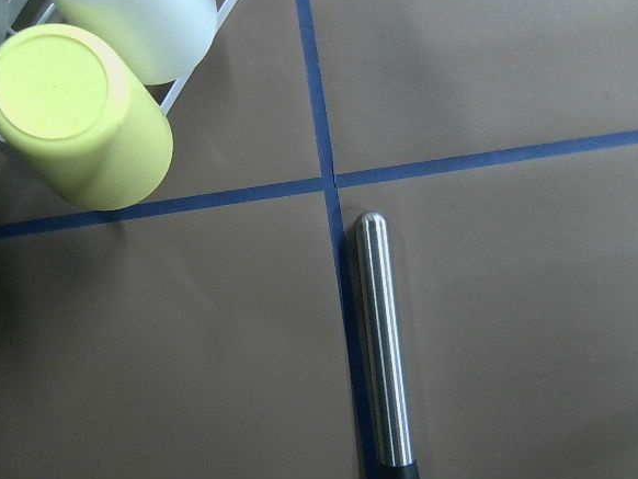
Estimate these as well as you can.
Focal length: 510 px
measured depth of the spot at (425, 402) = 36.3 centimeters.
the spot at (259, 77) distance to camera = 36.2 centimeters.
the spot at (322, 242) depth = 36.2 centimeters.
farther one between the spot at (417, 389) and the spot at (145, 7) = The spot at (417, 389).
